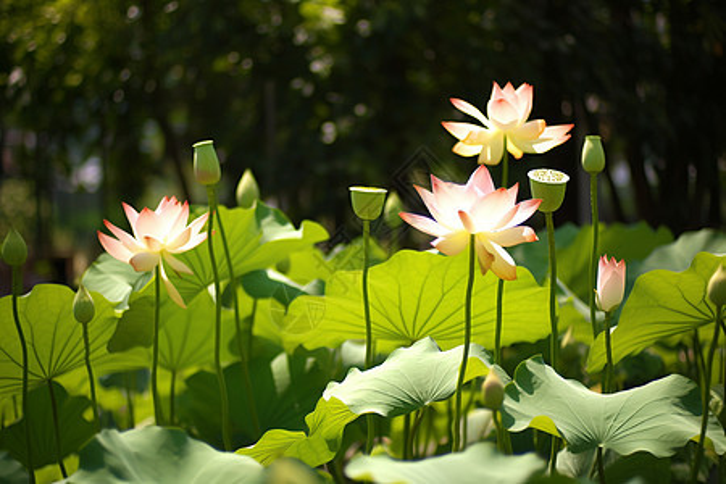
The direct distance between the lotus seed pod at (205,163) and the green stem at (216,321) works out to 0.3 metres.
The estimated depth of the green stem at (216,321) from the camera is 2.0 metres.
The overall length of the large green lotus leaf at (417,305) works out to 0.5 metres.
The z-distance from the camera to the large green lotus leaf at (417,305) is 2.1 metres.
